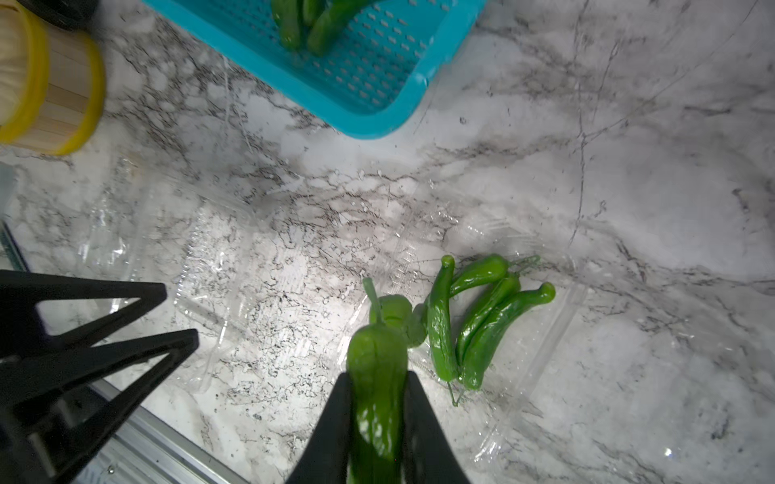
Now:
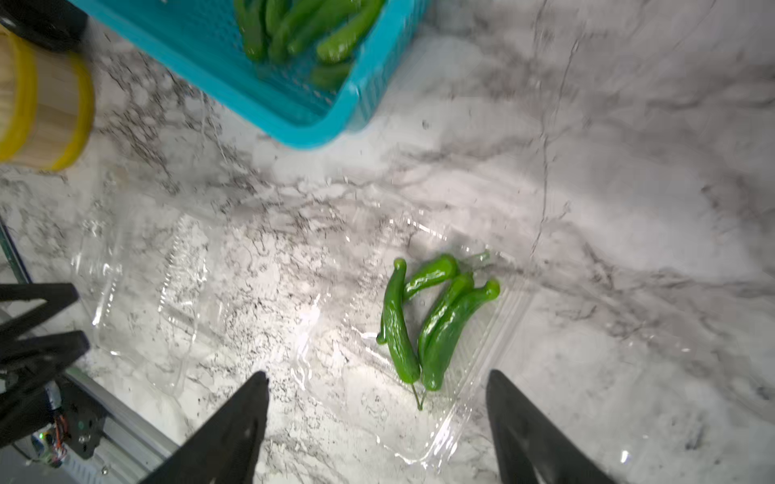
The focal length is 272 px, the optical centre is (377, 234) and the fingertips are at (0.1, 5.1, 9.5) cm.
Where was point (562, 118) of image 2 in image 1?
[599, 120]
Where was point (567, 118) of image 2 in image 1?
[605, 120]
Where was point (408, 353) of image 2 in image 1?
[451, 351]
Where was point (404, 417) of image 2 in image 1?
[435, 411]
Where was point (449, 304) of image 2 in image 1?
[495, 304]
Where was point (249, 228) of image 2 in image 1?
[275, 219]
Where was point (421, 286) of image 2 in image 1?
[468, 286]
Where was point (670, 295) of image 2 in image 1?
[700, 291]
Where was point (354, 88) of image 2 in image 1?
[421, 77]
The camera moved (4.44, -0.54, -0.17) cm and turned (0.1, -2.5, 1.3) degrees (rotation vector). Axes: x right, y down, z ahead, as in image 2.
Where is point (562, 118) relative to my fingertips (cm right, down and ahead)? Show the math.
Match in image 1: (599, 120)
Lens distortion: small
Without the rotation = (599, 120) rotated by (-0.1, 2.5, -1.3) degrees = (617, 111)
Shift in x = 617 - 562 = 55 px
Pixels from centre = 617 - 377 = 240 px
Depth = (focal length * move right - pixels from centre * move ahead) / shift = (272 * 4.44 - 240 * (-0.17)) / 55 = (1207.68 - (-40.8)) / 55 = 1248.48 / 55 = 22.7 cm
Right of the camera ~ 15.5 cm
Down from the camera ~ -9.1 cm
From the fingertips = (right, down, depth) - fingertips = (15.5, -9.1, 22.7) - (0.1, 5.1, 9.5) = (15.4, -14.2, 13.2) cm
Between the fingers? no
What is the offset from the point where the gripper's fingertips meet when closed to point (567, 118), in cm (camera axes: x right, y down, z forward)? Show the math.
Match in image 1: (605, 120)
Lens distortion: small
Without the rotation = (605, 120) rotated by (-0.1, 2.5, -1.3) degrees = (623, 111)
Shift in x = 623 - 567 = 56 px
Pixels from centre = 623 - 377 = 246 px
Depth = (focal length * move right - pixels from centre * move ahead) / shift = (272 * 4.44 - 246 * (-0.17)) / 56 = (1207.68 - (-41.82)) / 56 = 1249.5 / 56 = 22.3 cm
Right of the camera ~ 15.7 cm
Down from the camera ~ -8.9 cm
From the fingertips = (right, down, depth) - fingertips = (15.7, -8.9, 22.3) - (0.1, 5.1, 9.5) = (15.6, -14.0, 12.8) cm
Between the fingers? no
